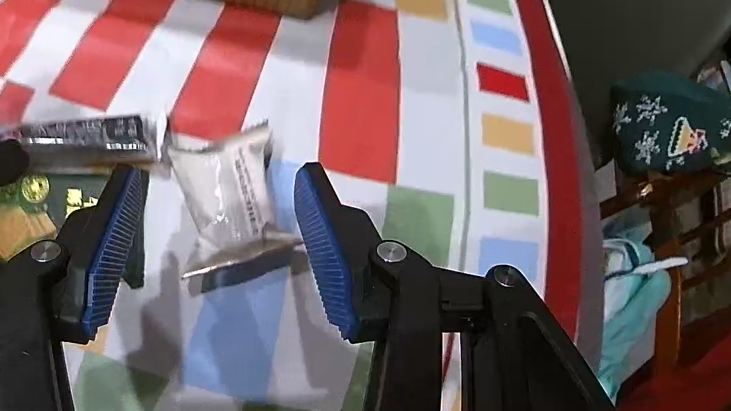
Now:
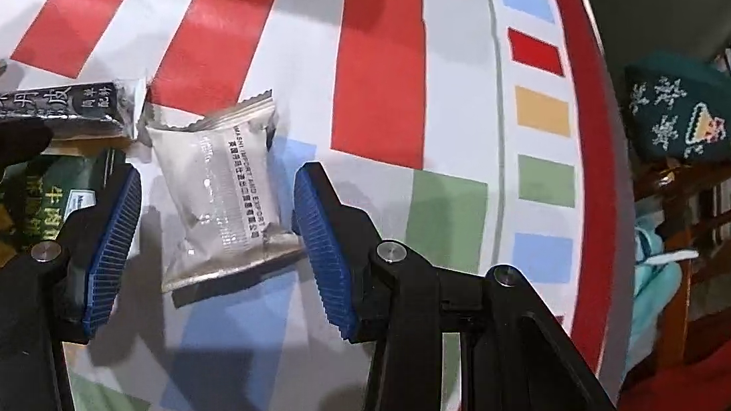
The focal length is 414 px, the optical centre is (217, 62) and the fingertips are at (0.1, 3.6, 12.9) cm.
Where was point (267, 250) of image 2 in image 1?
[265, 244]
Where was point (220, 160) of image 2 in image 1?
[227, 175]
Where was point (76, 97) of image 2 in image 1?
[109, 127]
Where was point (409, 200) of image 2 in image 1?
[384, 211]
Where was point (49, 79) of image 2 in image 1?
[83, 111]
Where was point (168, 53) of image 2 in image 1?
[183, 91]
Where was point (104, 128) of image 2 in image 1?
[133, 152]
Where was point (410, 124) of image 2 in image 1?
[386, 148]
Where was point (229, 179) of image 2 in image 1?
[234, 189]
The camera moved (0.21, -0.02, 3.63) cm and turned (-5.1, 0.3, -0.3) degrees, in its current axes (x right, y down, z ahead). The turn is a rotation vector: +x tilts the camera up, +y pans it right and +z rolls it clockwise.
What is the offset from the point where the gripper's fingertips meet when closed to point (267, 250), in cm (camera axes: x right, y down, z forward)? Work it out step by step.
Same point in image 1: (265, 244)
Lens distortion: noticeable, but triangulation still works here
Corrected for the turn = (265, 244) rotated by (5.1, -0.3, 0.3) degrees = (260, 202)
Shift in y = 202 - 250 = -48 px
Pixels from centre = 202 - 62 = 140 px
Depth = (focal length * move down - pixels from centre * move ahead) / shift = (414 * (-0.02) - 140 * 3.63) / (-48) = (-8.28 - 508.2) / (-48) = -516.48 / (-48) = 10.8 cm
Right of the camera: about 1.4 cm
Down from the camera: about 5.3 cm
Offset = (right, down, depth) - fingertips = (1.4, 5.3, 10.8) - (0.1, 3.6, 12.9) = (1.3, 1.7, -2.1) cm
Would the fingertips close on that exact spot? maybe
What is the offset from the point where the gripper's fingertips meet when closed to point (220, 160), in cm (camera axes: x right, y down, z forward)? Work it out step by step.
Same point in image 1: (227, 175)
Lens distortion: too large to triangulate
Estimated depth: about 12.3 cm
Right of the camera = (x - centre x) * depth / focal length = (220 - 217) * 12.3 / 414 = 0.1 cm
Down from the camera = (y - centre y) * depth / focal length = (160 - 62) * 12.3 / 414 = 2.9 cm
Offset = (right, down, depth) - fingertips = (0.1, 2.9, 12.3) - (0.1, 3.6, 12.9) = (0.0, -0.7, -0.6) cm
Would the fingertips close on that exact spot? yes
